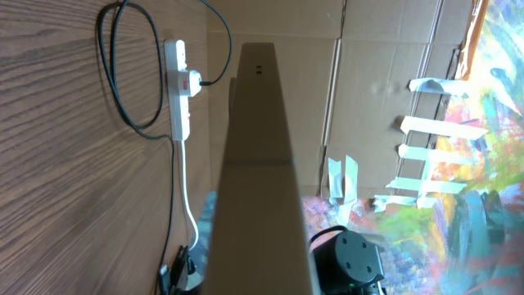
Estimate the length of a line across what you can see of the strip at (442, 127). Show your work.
Real size ≈ 34.0 cm
Edges: (400, 124), (486, 132)
Size in the image = √((486 - 400)² + (132 - 124)²) = 86 px
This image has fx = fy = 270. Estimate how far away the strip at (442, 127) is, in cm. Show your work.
Distance = focal length × real size / size in the image = 270 × 34.0 / 86 = 106.7 cm
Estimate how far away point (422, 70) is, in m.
0.928
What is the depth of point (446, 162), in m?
1.060
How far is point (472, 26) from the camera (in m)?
0.872
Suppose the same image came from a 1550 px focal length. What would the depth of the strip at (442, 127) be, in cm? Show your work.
Distance = focal length × real size / size in the image = 1550 × 34.0 / 86 = 612.8 cm
